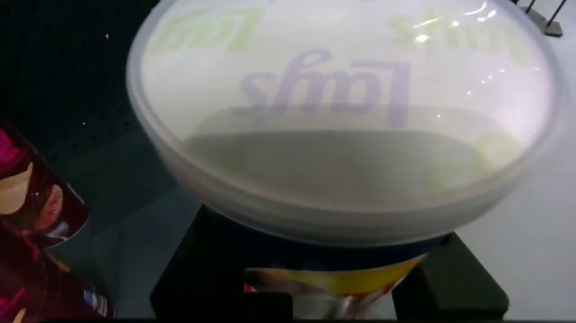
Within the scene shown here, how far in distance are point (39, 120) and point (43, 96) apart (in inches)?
1.27

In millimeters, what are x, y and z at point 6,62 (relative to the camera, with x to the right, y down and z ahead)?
(-303, -107, 318)

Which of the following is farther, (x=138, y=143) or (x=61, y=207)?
(x=138, y=143)

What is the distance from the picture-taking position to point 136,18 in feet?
1.23

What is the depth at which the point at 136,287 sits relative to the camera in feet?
0.92

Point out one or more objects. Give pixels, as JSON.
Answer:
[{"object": "white lid", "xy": [347, 116]}]

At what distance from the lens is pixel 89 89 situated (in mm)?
385

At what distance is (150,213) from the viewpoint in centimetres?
33.9

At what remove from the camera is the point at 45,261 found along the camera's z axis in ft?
0.63

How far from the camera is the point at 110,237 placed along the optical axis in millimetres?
318

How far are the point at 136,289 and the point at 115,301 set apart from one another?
20mm

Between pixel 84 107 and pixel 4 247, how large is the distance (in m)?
0.28

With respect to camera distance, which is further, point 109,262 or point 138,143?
point 138,143

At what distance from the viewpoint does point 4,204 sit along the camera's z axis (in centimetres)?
25.5

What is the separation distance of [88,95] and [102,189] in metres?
0.13

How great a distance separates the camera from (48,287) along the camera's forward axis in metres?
0.19

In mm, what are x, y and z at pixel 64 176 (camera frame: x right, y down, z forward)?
(-295, 20, 385)
